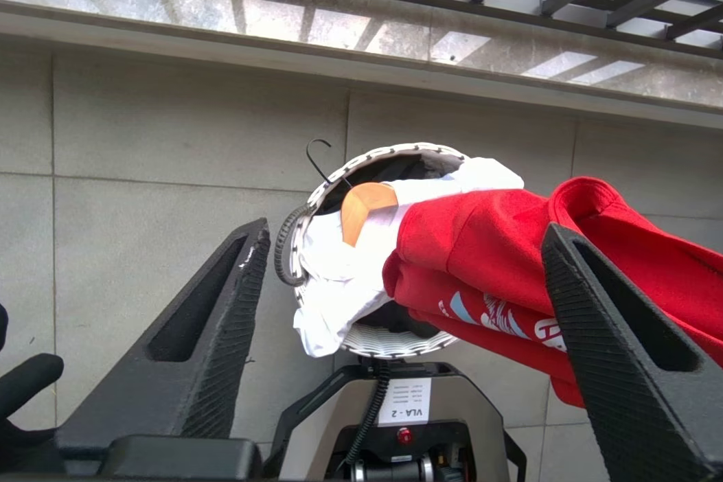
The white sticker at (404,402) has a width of 10 cm.
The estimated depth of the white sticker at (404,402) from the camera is 89 cm.
